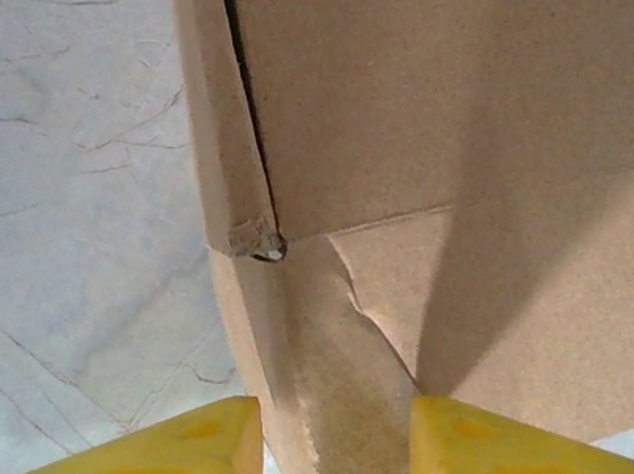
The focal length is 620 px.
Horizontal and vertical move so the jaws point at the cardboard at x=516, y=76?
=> 2.5 centimetres right and 5.0 centimetres up
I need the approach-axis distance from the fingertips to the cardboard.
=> ~1.5 centimetres
